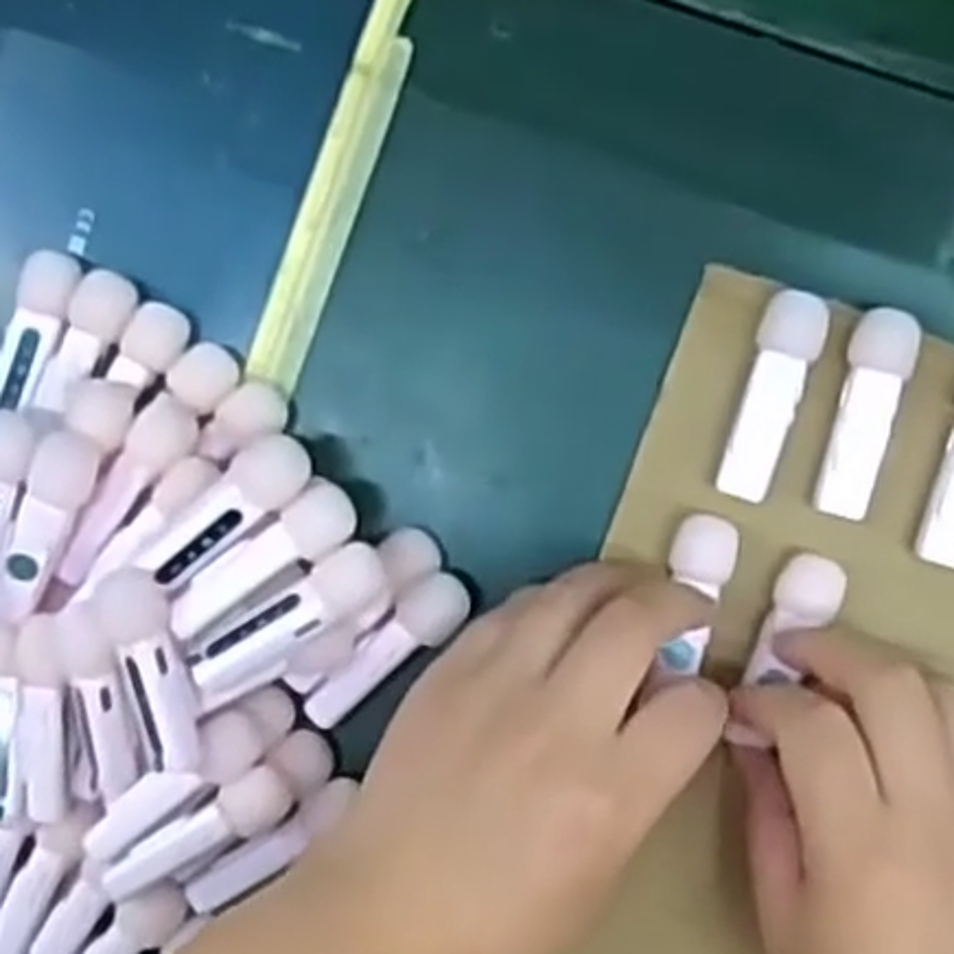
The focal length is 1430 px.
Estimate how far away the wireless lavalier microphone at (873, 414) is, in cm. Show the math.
Edge pixels: (893, 307), (837, 516)
Physical size across the view ≈ 6.6 cm
Size in pixels = √((893 − 837)² + (516 − 307)²) = 216 px
Depth = focal length × physical size ÷ size in pixels = 1430 × 6.6 ÷ 216 = 43.7 cm
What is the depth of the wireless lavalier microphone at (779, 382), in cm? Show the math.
Edge pixels: (805, 292), (737, 497)
Physical size across the view ≈ 6.6 cm
Size in pixels = √((805 − 737)² + (497 − 292)²) = 216 px
Depth = focal length × physical size ÷ size in pixels = 1430 × 6.6 ÷ 216 = 43.7 cm
